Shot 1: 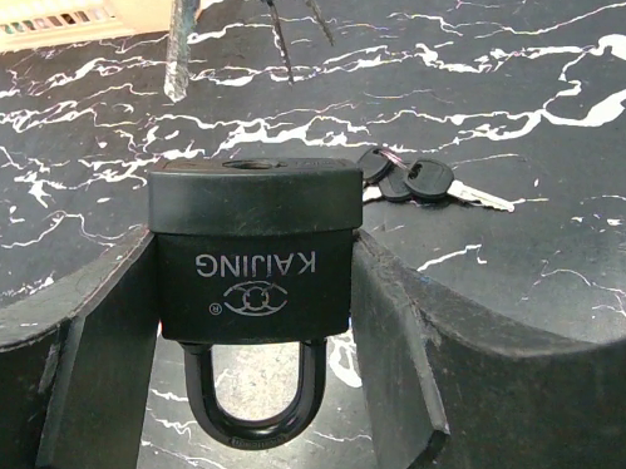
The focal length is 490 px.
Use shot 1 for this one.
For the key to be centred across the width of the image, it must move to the left.
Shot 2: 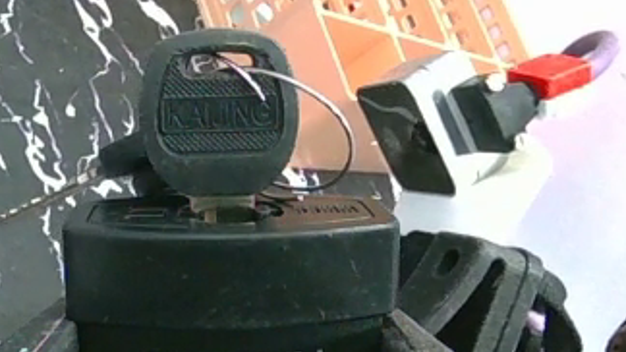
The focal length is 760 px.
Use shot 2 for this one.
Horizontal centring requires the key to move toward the right.
